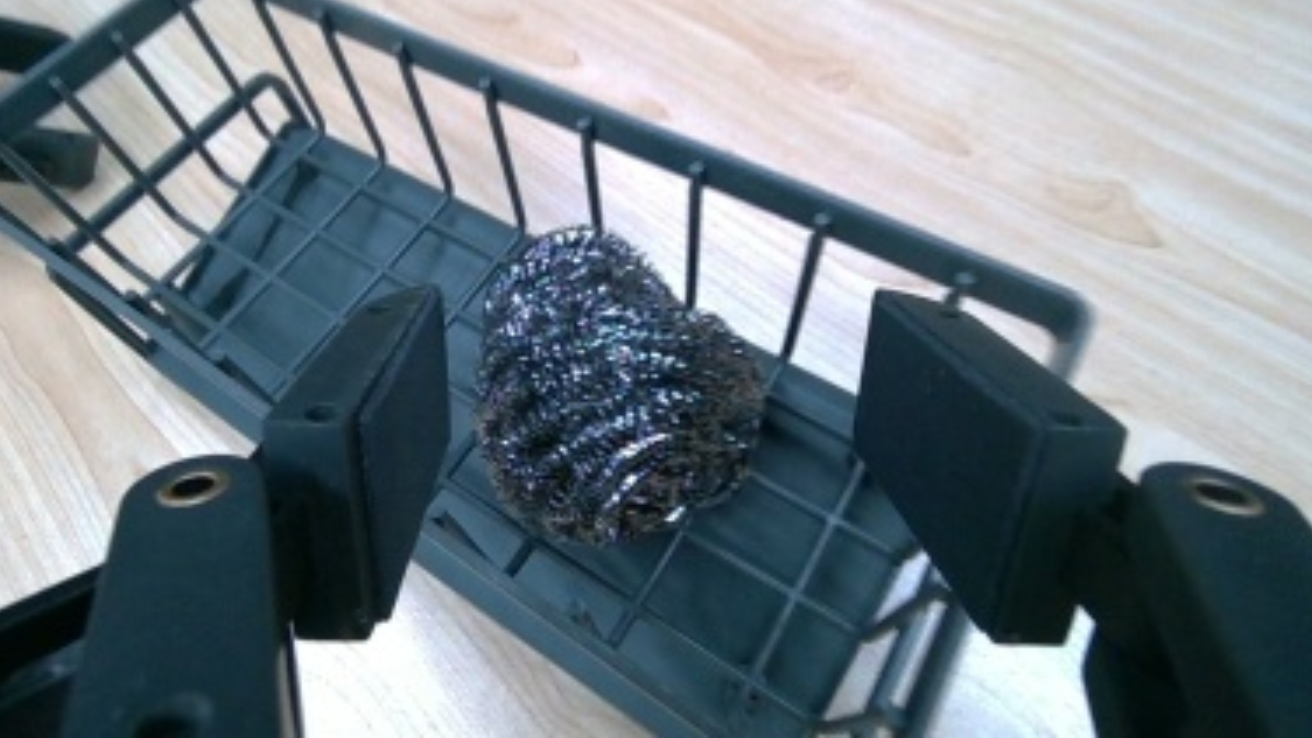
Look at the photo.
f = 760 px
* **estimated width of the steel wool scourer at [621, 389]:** 6.0 cm.
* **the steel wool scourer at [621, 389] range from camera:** 13.4 cm.
